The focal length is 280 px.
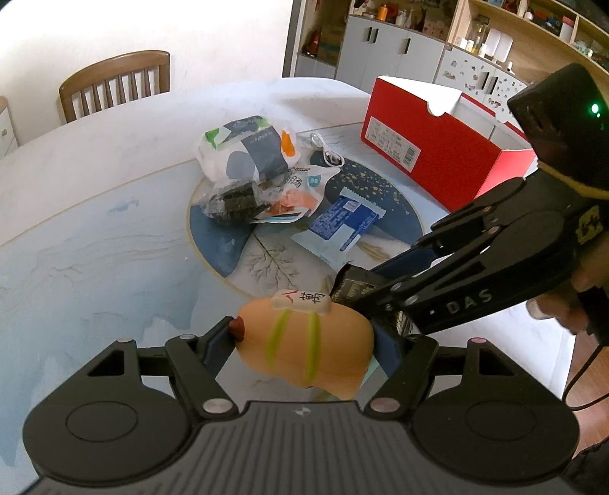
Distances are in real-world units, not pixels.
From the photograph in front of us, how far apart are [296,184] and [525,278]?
0.22 metres

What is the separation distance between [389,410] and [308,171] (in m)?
0.27

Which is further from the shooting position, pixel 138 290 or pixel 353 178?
pixel 353 178

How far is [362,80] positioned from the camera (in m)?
2.19

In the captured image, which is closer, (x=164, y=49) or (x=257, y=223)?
(x=257, y=223)

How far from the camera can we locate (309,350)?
118 millimetres

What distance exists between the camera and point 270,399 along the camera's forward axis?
0.16 meters

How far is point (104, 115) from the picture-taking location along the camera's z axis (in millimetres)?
388

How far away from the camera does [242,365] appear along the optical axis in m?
0.17

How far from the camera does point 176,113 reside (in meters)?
0.41

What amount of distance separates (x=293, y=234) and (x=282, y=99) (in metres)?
0.37

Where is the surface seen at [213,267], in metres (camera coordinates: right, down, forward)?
(-0.071, 0.012, 0.221)

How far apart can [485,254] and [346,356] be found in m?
0.08

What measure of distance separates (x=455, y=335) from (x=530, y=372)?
10.3 cm

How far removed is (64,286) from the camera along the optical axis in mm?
179

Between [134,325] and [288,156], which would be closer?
[134,325]

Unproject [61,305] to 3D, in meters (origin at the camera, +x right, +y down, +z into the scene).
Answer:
(-0.196, 0.043, 0.167)

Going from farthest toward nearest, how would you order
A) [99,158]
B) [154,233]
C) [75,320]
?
[99,158] > [154,233] > [75,320]

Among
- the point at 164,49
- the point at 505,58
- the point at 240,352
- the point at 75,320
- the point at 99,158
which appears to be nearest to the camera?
the point at 240,352

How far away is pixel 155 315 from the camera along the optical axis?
0.603ft

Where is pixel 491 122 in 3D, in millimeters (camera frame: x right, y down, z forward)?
(381, -262, 432)

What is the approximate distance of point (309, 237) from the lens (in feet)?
0.78

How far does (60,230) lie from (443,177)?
449 millimetres
